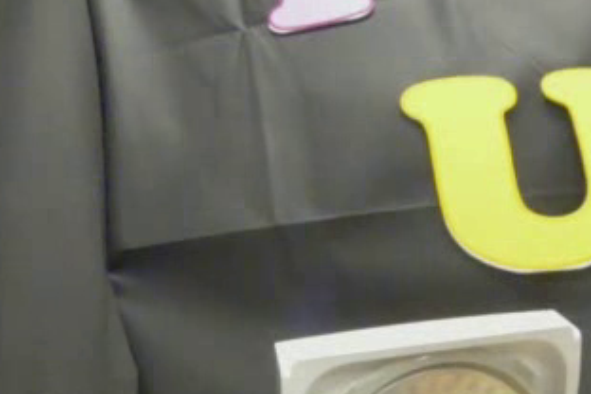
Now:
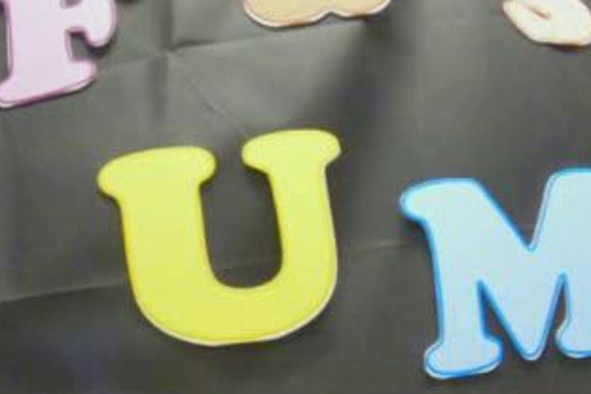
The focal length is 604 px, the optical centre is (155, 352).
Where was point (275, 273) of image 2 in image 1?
[580, 203]
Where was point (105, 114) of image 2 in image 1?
[390, 44]
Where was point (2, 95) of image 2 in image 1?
[277, 22]
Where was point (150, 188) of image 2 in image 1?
[456, 114]
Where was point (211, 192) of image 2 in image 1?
[514, 121]
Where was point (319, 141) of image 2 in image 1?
out of view
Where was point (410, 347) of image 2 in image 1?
out of view
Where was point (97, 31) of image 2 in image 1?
out of view
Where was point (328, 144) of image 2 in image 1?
out of view
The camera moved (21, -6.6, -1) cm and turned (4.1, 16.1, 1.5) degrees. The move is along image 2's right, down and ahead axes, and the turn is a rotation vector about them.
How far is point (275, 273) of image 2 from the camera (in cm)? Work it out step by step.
Same point in image 1: (580, 203)
Lens distortion: too large to triangulate
Estimated depth ≈ 84.7 cm
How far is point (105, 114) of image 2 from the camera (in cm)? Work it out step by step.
Same point in image 1: (390, 44)
Lens distortion: too large to triangulate
Estimated depth ≈ 91.4 cm
